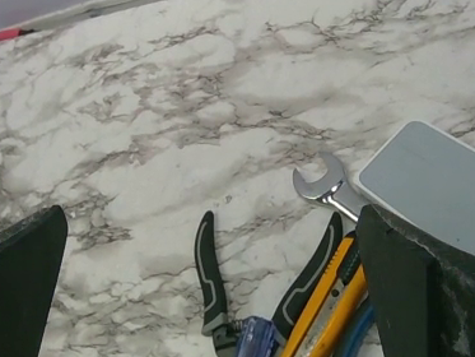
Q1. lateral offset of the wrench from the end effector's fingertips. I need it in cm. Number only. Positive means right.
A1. +8.7

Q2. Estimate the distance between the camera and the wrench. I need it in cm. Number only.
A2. 39.3

